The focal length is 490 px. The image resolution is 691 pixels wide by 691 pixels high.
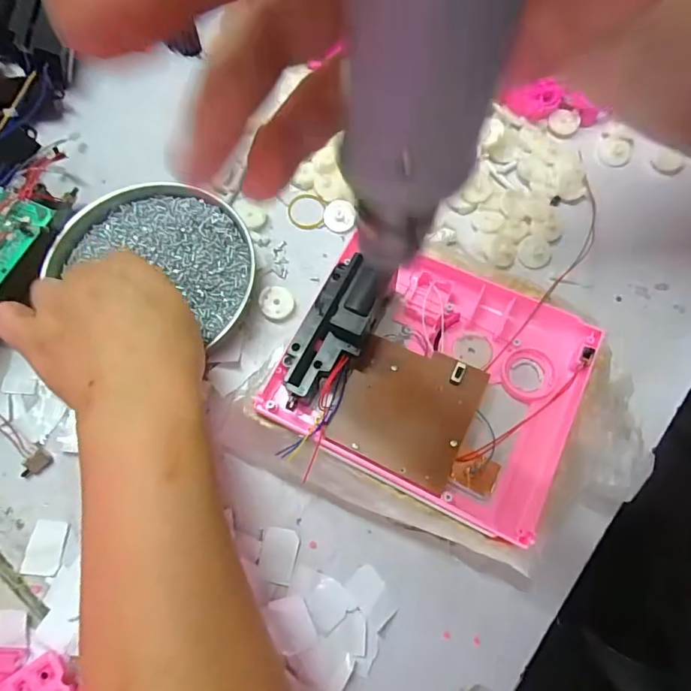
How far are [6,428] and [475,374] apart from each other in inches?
11.34

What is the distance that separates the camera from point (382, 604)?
27.9cm

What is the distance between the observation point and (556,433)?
10.60 inches

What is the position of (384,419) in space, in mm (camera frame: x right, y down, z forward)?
(22, 42, 278)

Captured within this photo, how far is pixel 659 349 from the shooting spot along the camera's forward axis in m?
0.34

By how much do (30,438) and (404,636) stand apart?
252 mm

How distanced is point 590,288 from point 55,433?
1.213ft

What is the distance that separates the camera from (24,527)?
292 mm

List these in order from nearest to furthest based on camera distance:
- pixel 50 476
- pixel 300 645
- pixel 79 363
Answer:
pixel 79 363 < pixel 300 645 < pixel 50 476

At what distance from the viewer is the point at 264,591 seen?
0.905 feet

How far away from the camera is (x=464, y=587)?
0.931 ft

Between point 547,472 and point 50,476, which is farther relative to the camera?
point 50,476

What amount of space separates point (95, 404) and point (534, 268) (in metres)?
0.29

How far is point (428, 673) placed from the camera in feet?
0.89

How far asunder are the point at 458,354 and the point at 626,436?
0.343 feet

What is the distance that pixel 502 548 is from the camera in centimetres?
25.4

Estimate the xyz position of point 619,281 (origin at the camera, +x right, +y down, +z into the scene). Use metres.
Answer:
(0.195, -0.046, 0.349)

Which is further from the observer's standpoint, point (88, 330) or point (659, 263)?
point (659, 263)

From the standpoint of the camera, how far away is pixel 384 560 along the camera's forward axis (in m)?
0.29

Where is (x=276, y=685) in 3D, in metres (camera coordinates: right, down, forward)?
(-0.026, 0.129, 0.186)

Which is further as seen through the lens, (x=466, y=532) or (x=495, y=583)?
(x=495, y=583)

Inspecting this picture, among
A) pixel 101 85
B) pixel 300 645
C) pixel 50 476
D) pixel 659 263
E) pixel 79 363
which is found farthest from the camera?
pixel 101 85

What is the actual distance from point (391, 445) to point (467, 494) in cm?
4.9
